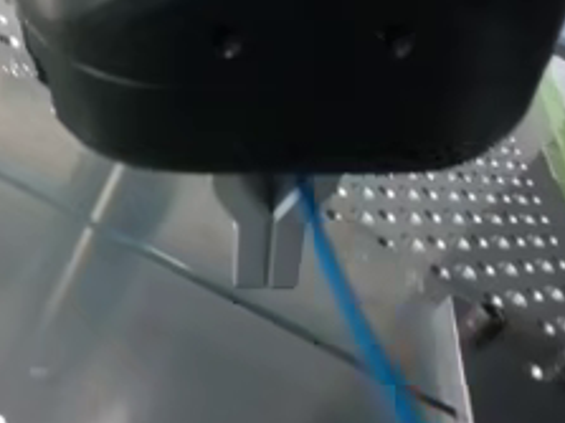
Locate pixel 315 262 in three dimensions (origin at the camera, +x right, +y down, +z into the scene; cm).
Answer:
(1.0, 1.5, 22.5)

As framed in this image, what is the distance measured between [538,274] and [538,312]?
0.03 meters

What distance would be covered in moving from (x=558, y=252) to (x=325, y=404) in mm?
191

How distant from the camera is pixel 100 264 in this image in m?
0.17

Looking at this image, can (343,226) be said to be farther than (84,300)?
Yes

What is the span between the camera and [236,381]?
0.17 m

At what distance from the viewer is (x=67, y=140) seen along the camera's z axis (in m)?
0.21

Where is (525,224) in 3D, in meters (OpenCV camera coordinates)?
(0.103, 0.006, 0.342)

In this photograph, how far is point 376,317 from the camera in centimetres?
21.7

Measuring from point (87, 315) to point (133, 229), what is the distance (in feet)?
0.12

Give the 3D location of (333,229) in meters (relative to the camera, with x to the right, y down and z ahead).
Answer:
(0.016, 0.006, 0.247)

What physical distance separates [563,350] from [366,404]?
0.09 meters

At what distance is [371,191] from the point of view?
0.945ft

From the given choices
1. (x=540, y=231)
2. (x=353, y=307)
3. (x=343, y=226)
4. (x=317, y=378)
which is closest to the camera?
(x=317, y=378)

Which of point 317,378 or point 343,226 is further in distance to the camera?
point 343,226

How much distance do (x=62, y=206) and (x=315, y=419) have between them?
3.09 inches

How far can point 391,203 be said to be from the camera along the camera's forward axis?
0.939 feet

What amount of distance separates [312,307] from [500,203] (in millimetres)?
167

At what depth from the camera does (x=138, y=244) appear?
0.19 meters

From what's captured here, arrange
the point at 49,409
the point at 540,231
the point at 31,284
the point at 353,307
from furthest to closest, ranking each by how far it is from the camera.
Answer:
the point at 540,231
the point at 353,307
the point at 31,284
the point at 49,409

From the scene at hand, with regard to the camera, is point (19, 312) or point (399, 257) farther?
point (399, 257)

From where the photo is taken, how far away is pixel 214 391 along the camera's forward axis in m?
0.16

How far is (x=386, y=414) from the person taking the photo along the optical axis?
18.3cm
